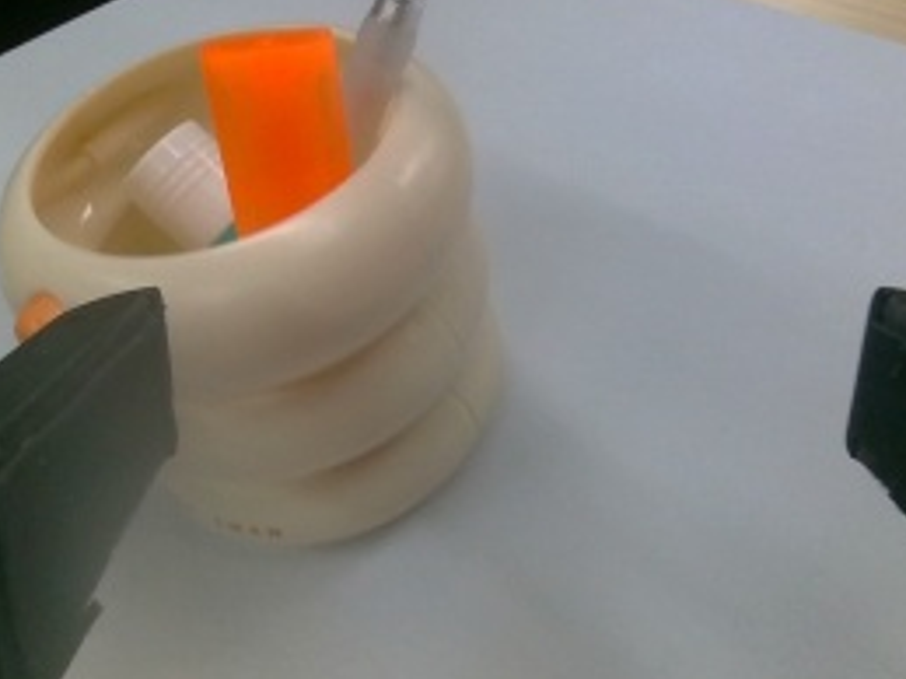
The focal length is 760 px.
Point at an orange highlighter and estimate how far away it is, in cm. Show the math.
Position in the image: (274, 75)
Opposite edges: (219, 139), (339, 115)
Span in the image = √((339 - 219)² + (139 - 115)²) = 122 px
Physical span ≈ 2.2 cm
Distance from the camera = focal length · physical span / span in the image = 760 · 2.2 / 122 = 13.7 cm
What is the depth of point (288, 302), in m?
0.130
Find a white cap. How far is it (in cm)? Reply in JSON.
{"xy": [176, 180], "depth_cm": 18.0}
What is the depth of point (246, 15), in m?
0.405
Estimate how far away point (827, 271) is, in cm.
23.1
